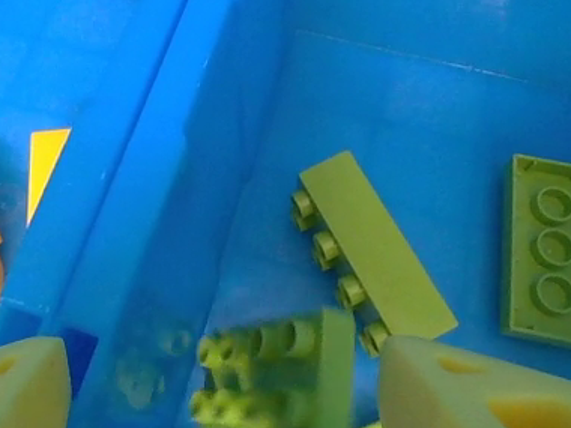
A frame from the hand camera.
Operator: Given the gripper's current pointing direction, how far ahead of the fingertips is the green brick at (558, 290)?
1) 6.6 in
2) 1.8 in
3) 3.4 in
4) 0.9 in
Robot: 3
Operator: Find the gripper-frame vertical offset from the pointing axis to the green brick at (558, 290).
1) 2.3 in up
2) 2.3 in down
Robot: 2
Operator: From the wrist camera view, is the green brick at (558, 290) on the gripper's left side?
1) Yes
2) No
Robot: 2
